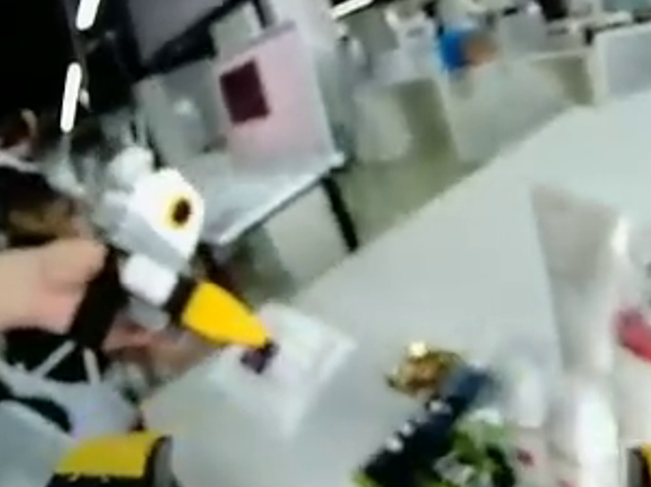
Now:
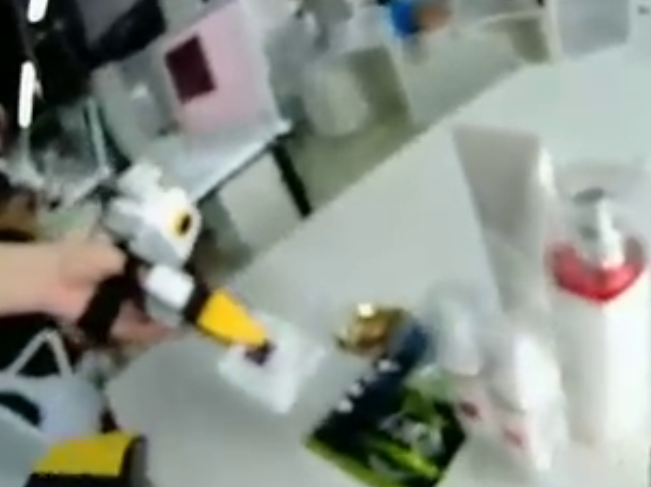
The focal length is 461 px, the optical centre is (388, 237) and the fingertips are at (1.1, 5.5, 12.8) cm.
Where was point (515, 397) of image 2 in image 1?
[572, 450]
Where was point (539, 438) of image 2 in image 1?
out of view
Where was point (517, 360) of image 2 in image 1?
[578, 416]
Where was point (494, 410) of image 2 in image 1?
[549, 460]
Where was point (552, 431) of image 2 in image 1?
[605, 484]
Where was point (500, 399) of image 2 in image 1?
[557, 450]
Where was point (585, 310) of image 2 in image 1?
[646, 372]
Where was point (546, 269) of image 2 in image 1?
[610, 330]
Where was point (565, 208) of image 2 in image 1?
[638, 278]
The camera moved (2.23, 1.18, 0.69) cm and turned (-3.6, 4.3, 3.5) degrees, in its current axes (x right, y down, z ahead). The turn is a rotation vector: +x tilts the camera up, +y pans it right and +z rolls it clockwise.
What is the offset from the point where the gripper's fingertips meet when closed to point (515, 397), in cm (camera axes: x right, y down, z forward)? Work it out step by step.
In image 1: (572, 450)
Lens distortion: too large to triangulate
Depth ≈ 19.5 cm
Right of the camera ≈ 5.8 cm
Down from the camera ≈ 7.2 cm
From the fingertips = (right, down, depth) - fingertips = (5.8, 7.2, 19.5) - (1.1, 5.5, 12.8) = (4.7, 1.7, 6.7) cm
Would closing now pinch that exact spot? no
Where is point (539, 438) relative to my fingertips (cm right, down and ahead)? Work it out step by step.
In image 1: out of view, so can't triangulate
Depth ≈ 20.5 cm
Right of the camera ≈ 7.5 cm
Down from the camera ≈ 10.0 cm
From the fingertips = (right, down, depth) - fingertips = (7.5, 10.0, 20.5) - (1.1, 5.5, 12.8) = (6.4, 4.5, 7.7) cm
Would closing now pinch that exact spot? no
